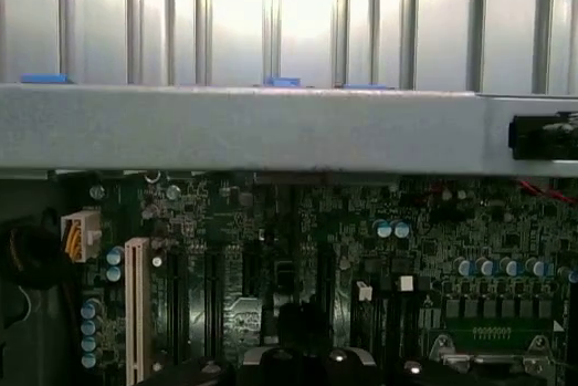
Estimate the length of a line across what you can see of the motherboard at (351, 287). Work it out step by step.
Actual size: about 27.2 cm
Opposite edges: (82, 281), (569, 292)
Size in pixels = sqrt((569 - 82)^2 + (292 - 281)^2) = 487 px
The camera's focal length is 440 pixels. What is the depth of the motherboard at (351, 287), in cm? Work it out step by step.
Distance = focal length * actual size / size in pixels = 440 * 27.2 / 487 = 24.6 cm
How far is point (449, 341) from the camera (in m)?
0.24
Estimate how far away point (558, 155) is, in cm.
8.9
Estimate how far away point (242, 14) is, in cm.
25.1
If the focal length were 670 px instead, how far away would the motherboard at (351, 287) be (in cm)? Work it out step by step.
Distance = focal length * actual size / size in pixels = 670 * 27.2 / 487 = 37.4 cm
